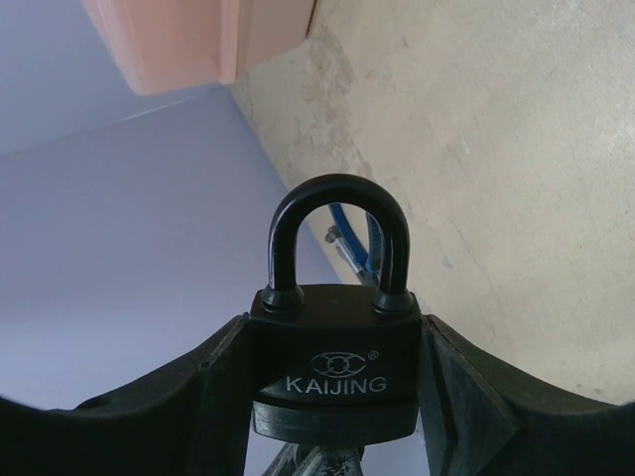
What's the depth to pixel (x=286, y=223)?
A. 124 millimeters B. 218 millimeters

A

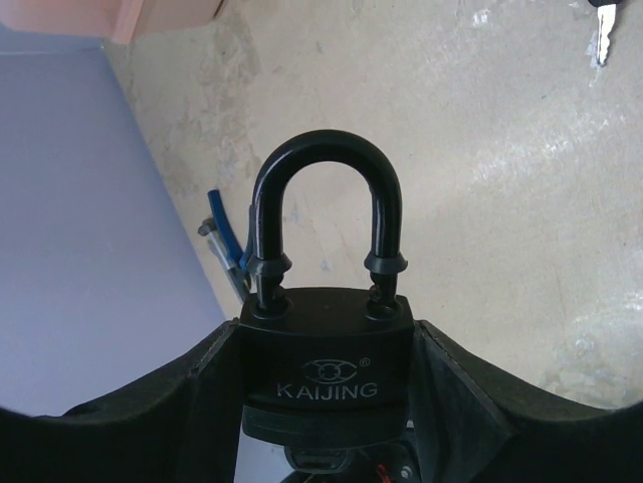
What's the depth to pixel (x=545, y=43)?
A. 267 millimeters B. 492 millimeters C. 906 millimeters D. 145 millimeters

A

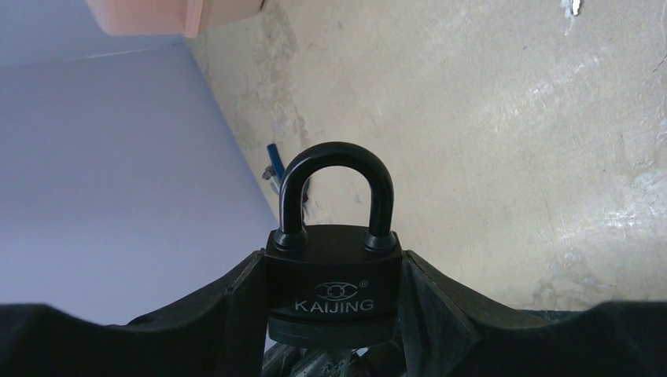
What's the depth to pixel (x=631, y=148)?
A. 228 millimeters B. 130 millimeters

A

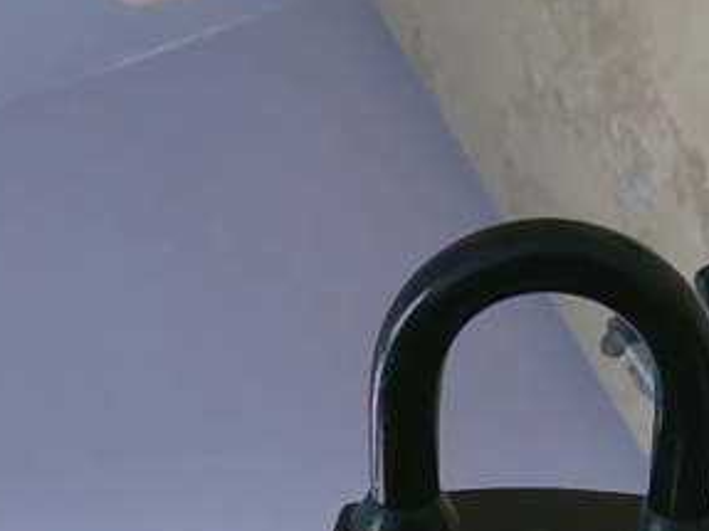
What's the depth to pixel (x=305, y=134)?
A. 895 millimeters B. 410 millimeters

A

